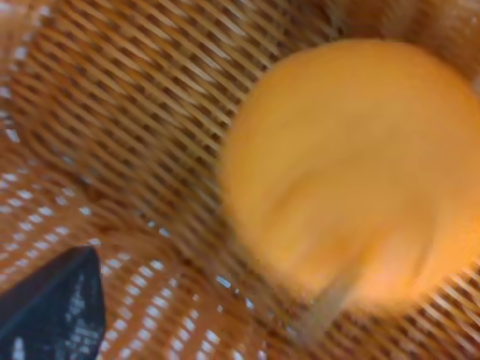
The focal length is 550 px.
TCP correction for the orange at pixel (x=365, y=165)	2.0 centimetres to the right, 0.8 centimetres up
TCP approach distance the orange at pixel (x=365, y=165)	4.1 centimetres
